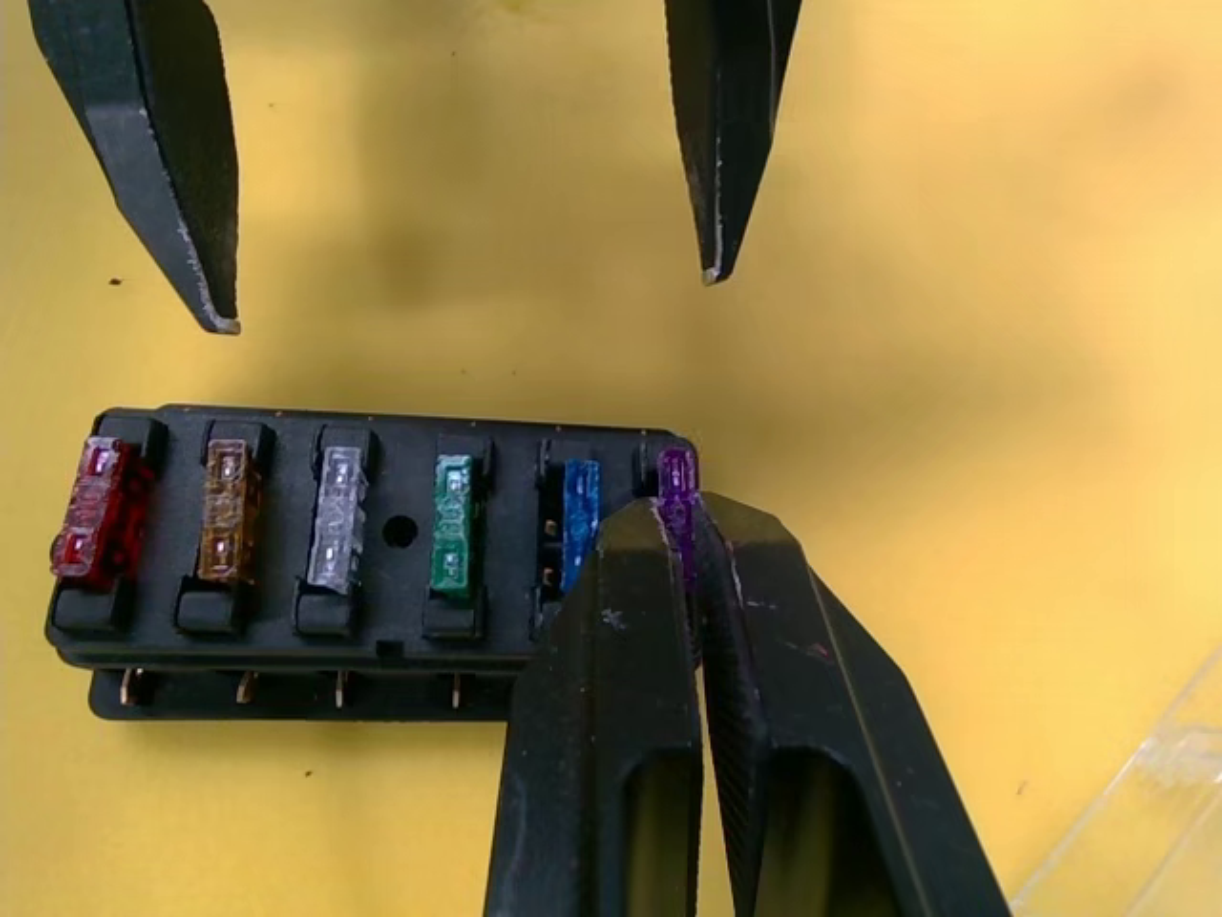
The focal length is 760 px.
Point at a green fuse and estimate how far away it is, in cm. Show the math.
Location: (451, 486)
Endpoints: (450, 596), (454, 455)
Apparent size = sqrt((454 - 450)**2 + (596 - 455)**2) = 141 px
Real size ~ 2.0 cm
Depth = focal length * real size / apparent size = 760 * 2.0 / 141 = 10.8 cm
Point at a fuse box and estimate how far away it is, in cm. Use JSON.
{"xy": [316, 564], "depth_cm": 10.0}
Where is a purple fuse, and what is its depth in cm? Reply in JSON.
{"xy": [676, 463], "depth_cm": 11.2}
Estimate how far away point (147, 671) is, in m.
0.106
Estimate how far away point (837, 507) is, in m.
0.143
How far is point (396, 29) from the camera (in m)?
0.161
